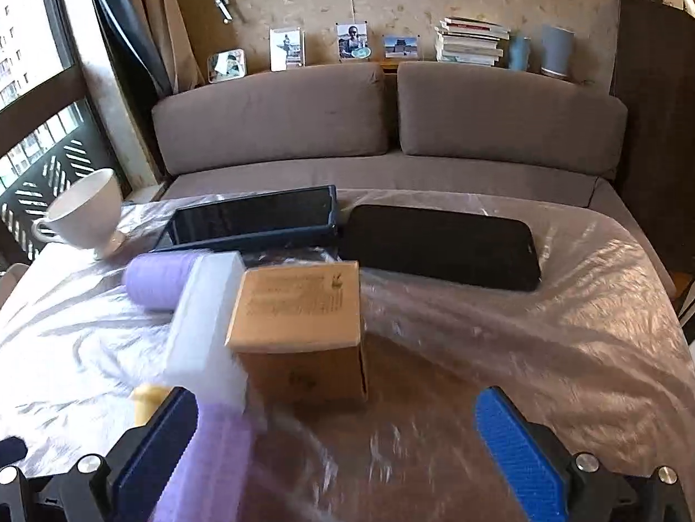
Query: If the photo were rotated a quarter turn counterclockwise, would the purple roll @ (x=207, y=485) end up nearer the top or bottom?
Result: bottom
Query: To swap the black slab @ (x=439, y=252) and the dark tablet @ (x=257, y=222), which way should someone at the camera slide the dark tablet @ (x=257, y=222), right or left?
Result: right
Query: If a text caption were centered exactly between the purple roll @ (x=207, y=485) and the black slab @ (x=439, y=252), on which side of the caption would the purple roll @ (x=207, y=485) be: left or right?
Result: left
